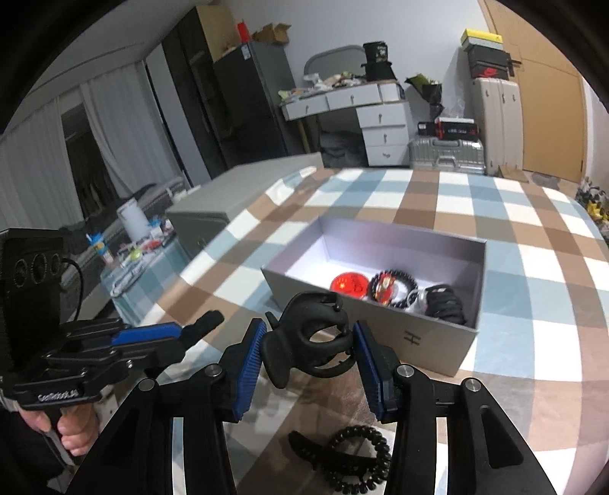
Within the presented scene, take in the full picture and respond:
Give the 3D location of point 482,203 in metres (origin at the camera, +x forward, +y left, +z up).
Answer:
(0.306, -0.288, 0.102)

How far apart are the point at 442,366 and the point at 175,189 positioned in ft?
5.94

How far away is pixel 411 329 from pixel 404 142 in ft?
5.30

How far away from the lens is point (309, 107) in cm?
149.5

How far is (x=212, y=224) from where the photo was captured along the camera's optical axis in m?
0.48

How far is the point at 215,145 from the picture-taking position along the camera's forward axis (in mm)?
2260

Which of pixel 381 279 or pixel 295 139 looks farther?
pixel 295 139

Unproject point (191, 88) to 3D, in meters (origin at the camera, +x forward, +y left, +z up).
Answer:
(1.810, 1.320, 1.952)

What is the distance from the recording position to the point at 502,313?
6.39 inches

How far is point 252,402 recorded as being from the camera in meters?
0.17

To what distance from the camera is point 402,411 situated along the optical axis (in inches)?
2.39

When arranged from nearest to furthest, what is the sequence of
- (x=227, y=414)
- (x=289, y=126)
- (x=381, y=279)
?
(x=227, y=414) < (x=381, y=279) < (x=289, y=126)

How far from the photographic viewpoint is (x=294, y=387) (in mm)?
176

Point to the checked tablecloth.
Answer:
(533, 229)

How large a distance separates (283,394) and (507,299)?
0.757 feet

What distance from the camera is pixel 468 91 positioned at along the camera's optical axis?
3.691 ft

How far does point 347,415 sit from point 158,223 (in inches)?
45.44

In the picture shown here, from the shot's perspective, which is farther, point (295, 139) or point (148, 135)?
point (148, 135)

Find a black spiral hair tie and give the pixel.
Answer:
(382, 454)

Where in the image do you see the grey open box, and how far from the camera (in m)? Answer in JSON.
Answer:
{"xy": [426, 339], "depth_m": 0.133}
